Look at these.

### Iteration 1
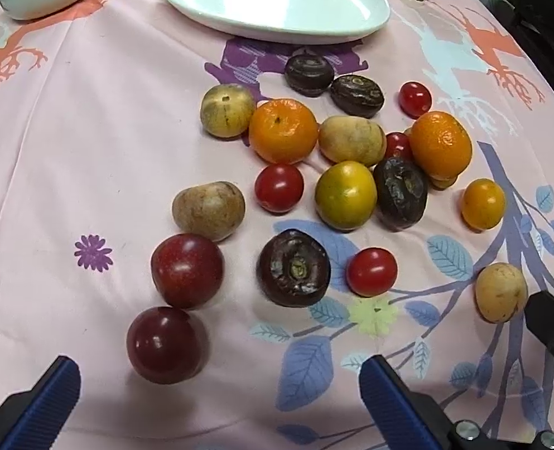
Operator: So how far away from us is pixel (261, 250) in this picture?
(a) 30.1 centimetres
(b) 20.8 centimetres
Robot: b
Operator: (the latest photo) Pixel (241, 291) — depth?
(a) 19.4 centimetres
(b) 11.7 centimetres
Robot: a

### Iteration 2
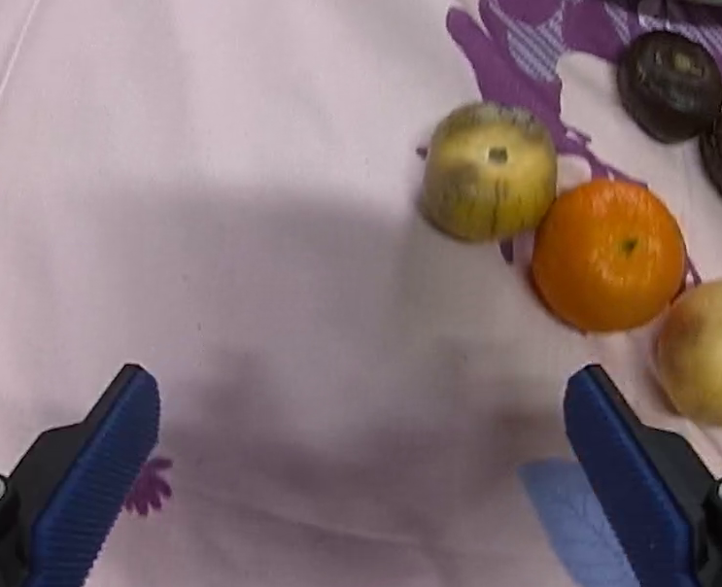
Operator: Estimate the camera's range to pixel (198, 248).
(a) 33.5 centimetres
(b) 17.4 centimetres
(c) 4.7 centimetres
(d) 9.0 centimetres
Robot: b
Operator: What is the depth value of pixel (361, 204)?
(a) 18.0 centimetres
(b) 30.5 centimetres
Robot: a
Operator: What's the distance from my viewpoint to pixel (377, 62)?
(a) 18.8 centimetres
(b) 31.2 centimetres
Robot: a
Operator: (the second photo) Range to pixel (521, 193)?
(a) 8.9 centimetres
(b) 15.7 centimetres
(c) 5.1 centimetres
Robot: b
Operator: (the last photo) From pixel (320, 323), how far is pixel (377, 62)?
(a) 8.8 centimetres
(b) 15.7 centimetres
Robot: a
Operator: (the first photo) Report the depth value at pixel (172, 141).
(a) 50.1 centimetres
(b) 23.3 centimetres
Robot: b
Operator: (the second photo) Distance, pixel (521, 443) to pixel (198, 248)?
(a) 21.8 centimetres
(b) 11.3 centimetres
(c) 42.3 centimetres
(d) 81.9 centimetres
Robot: b
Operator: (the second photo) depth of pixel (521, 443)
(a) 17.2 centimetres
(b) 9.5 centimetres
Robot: a
